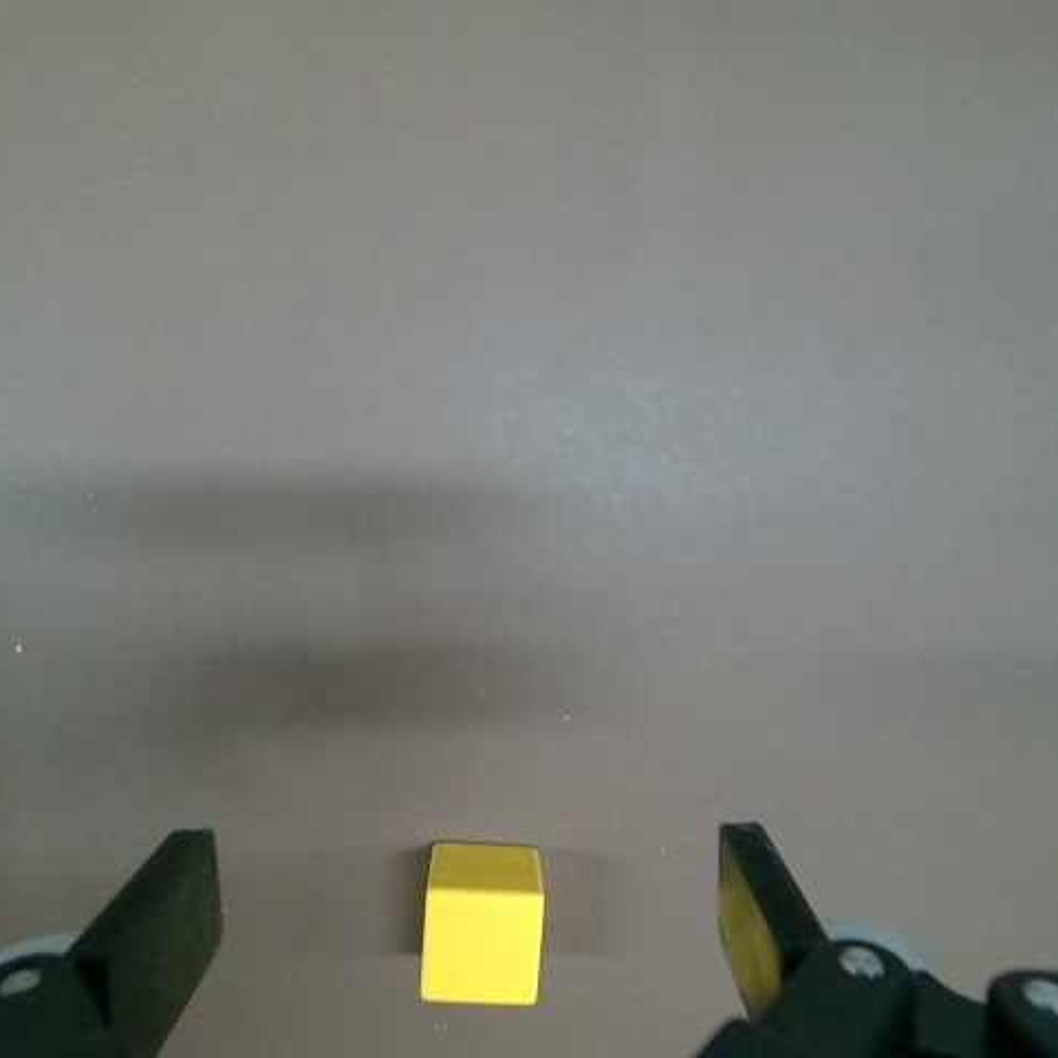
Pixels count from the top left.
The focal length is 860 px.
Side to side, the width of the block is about 0.049m.
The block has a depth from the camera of 0.362m.
